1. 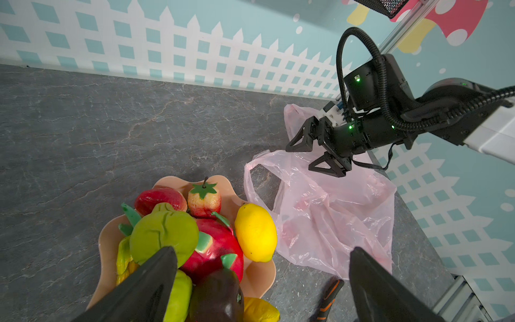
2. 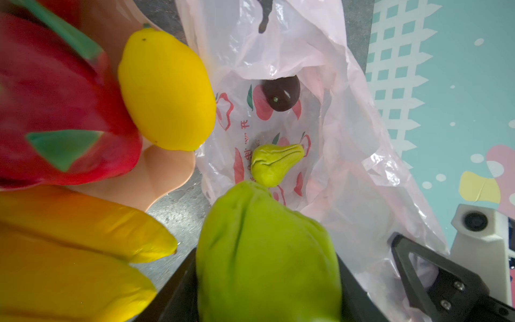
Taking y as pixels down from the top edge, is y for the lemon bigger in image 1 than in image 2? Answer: yes
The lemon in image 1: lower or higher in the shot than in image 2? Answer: lower
